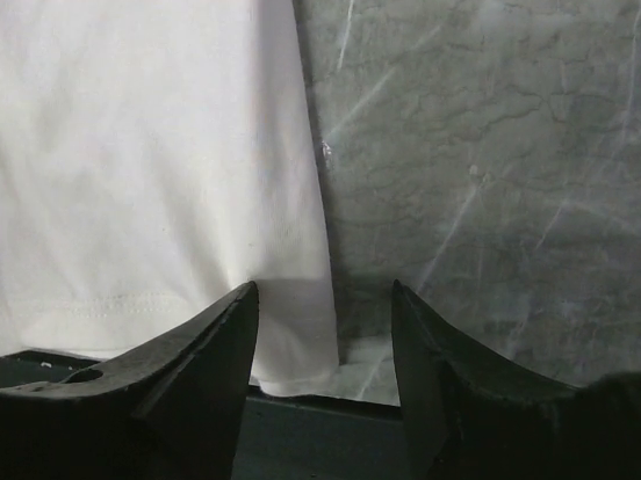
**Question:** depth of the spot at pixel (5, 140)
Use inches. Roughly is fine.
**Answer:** 7

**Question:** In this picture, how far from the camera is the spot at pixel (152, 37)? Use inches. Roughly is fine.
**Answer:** 5

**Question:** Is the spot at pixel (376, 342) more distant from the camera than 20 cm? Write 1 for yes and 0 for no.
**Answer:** 0

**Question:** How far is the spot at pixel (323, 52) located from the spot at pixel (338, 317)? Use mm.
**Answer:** 86

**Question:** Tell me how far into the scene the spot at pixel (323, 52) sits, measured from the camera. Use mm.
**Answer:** 126

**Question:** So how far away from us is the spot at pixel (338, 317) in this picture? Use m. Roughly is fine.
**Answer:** 0.16

